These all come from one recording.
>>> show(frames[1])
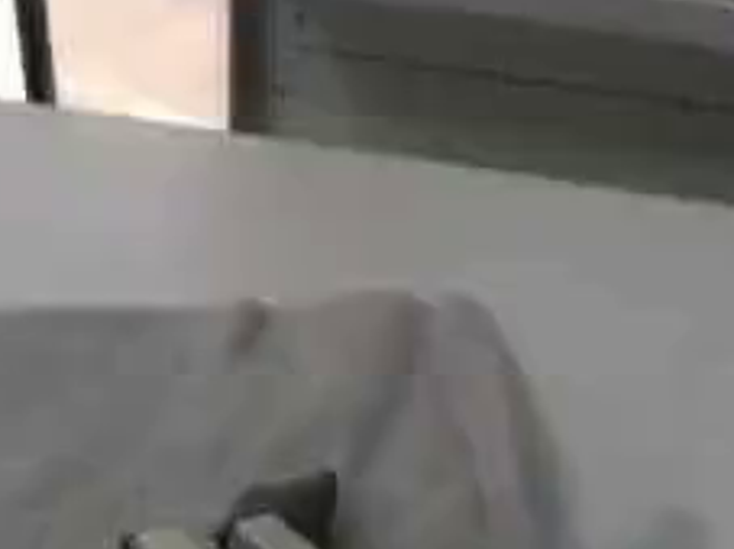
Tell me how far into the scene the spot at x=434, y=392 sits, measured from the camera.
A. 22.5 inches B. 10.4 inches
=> B
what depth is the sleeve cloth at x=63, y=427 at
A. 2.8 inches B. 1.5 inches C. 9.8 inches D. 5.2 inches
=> C
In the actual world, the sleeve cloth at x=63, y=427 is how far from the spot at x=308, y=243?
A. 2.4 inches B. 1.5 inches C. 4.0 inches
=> C
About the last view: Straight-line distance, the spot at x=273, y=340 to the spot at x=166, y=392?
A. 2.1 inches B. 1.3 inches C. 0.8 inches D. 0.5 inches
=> B
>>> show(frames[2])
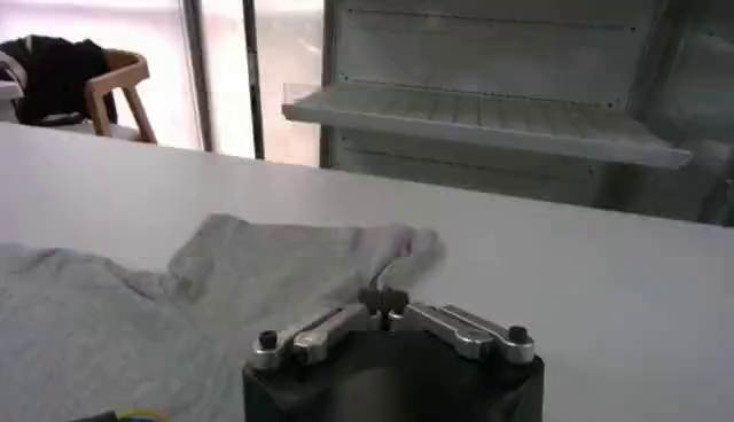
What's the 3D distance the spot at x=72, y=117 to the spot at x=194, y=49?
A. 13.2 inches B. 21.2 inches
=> B
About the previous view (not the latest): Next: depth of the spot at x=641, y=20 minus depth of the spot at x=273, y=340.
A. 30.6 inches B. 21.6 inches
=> B
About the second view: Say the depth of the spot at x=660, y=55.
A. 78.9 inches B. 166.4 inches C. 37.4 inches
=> C
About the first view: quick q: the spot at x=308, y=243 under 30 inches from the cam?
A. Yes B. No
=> A
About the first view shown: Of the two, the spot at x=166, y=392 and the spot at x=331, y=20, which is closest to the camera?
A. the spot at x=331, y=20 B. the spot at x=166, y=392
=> B
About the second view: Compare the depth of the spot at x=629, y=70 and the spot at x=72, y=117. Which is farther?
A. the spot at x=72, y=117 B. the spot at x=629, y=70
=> A
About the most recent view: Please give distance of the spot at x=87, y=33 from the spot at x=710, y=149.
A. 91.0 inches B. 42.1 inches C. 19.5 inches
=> A
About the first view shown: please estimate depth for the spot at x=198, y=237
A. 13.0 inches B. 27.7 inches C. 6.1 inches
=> A
